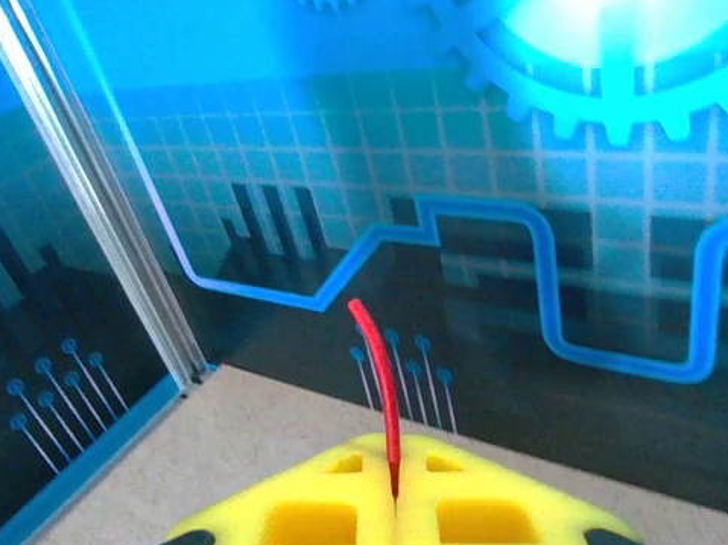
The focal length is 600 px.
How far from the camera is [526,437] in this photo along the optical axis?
1.972 feet

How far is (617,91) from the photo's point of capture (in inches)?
14.50

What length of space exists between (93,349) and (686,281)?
695 millimetres

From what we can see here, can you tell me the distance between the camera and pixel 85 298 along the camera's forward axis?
76.8cm

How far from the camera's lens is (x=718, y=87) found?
0.335 metres

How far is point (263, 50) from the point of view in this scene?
0.505 m

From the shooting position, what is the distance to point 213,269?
741mm

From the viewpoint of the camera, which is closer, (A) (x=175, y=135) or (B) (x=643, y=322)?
(B) (x=643, y=322)

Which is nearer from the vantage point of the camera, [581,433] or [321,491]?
[321,491]

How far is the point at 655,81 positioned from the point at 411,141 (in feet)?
0.619

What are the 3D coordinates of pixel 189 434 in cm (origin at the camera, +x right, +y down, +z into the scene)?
(-21.7, 20.2, 75.9)

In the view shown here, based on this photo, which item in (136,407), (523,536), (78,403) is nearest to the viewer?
(523,536)

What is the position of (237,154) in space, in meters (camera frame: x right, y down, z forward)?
(-0.126, -0.119, 0.597)

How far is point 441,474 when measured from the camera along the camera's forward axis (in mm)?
77

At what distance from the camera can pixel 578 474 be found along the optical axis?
0.580m

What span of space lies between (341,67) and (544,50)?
16.7cm

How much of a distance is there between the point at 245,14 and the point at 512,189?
0.877 feet

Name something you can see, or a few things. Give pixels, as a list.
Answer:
- single red wire [377, 368]
